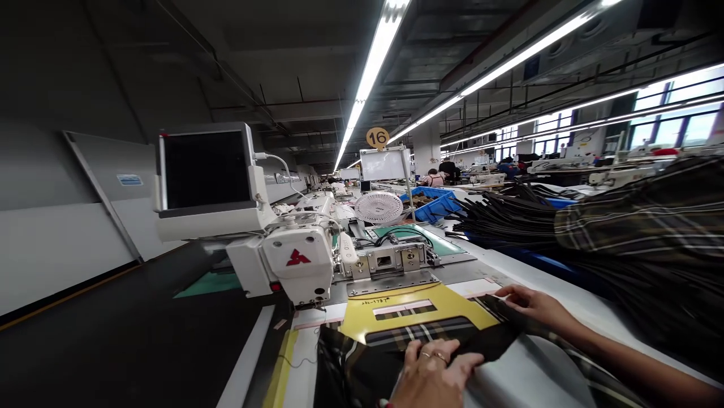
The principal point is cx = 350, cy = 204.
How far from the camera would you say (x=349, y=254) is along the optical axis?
343 mm

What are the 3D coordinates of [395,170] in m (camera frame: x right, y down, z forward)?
(0.261, -0.268, 1.056)

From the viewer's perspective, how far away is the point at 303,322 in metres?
0.357

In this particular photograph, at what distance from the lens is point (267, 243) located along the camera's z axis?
0.283 metres

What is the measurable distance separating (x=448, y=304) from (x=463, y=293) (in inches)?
2.15

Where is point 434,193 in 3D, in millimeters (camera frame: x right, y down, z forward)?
(742, -137, 1601)

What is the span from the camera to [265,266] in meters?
0.298

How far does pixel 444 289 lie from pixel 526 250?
389mm

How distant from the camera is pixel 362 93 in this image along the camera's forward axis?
2010mm

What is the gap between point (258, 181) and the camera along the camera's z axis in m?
0.300

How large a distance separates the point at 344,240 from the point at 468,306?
303 millimetres

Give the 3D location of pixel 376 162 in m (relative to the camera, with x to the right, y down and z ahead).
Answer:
(0.143, -0.316, 1.012)

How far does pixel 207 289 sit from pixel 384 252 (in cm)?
56.8

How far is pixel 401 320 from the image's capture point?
34.0 cm

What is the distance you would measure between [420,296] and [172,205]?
1.734 feet

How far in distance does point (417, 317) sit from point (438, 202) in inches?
47.11

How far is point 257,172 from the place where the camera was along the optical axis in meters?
0.303

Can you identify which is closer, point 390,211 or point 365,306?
point 365,306

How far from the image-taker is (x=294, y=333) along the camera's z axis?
0.340 m
